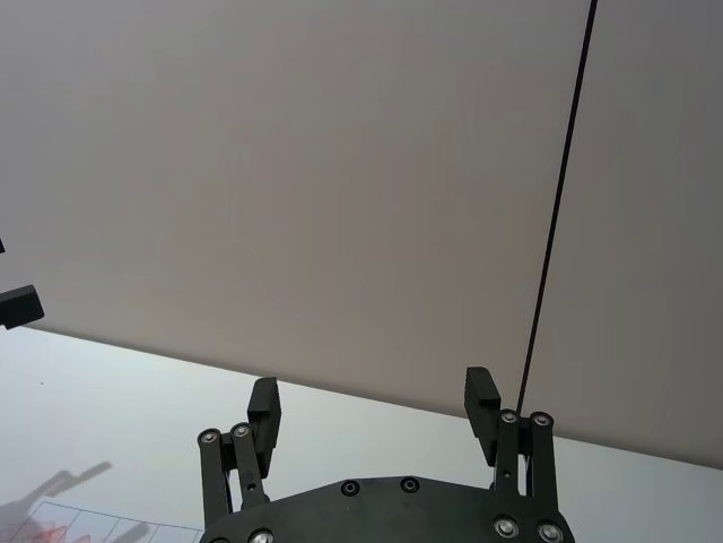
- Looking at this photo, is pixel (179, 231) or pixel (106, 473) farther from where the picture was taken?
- pixel (179, 231)
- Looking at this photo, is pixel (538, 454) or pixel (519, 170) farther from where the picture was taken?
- pixel (519, 170)
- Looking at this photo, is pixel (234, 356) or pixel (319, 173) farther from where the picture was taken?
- pixel (234, 356)
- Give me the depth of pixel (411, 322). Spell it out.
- forty-three centimetres
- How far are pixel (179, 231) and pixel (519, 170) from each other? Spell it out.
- thirty-four centimetres
